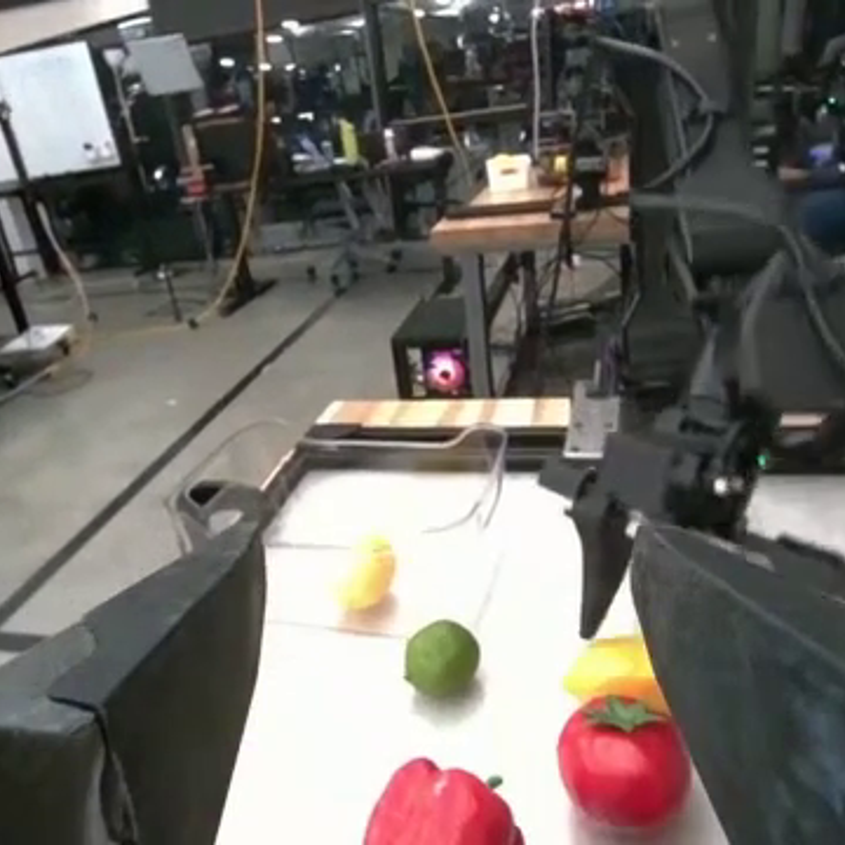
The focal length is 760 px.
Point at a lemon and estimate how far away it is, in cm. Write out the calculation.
Position in the image: (374, 564)
Endpoints: (353, 612), (384, 541)
Size in pixels = sqrt((384 - 353)^2 + (612 - 541)^2) = 77 px
Physical size: about 6.1 cm
Depth = focal length * physical size / size in pixels = 760 * 6.1 / 77 = 60.2 cm
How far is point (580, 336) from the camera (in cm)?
305.9
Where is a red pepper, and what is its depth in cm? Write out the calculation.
Position in the image: (442, 808)
Endpoints: (379, 801), (503, 801)
Size in pixels = 503 - 379 = 124 px
Physical size: about 6.3 cm
Depth = focal length * physical size / size in pixels = 760 * 6.3 / 124 = 38.6 cm
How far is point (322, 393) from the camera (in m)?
3.311
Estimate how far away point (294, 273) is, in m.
5.199
